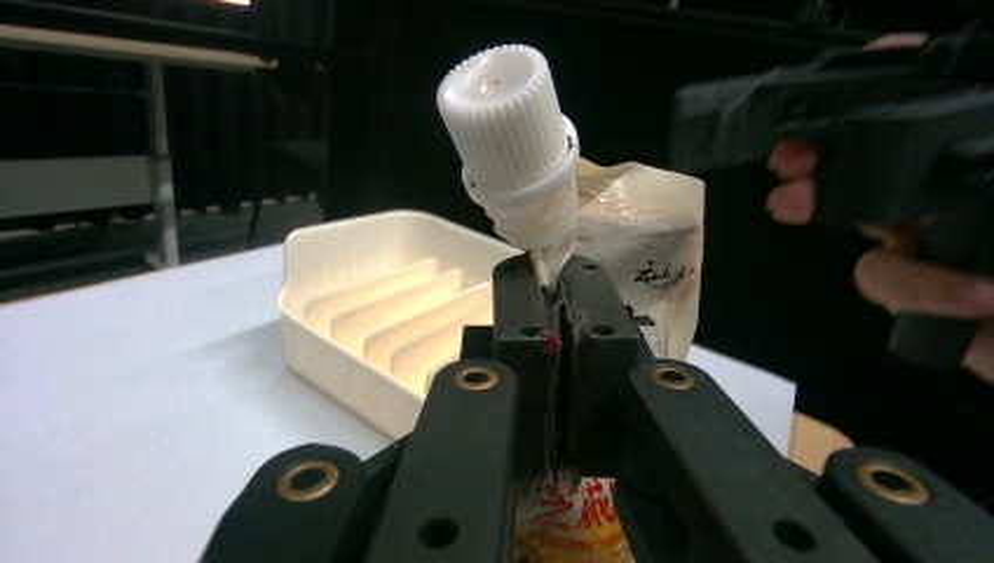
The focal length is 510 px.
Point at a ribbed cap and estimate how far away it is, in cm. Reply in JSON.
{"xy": [498, 104], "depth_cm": 7.6}
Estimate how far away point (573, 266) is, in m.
0.101
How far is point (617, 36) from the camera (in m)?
1.003
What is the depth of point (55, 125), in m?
1.444
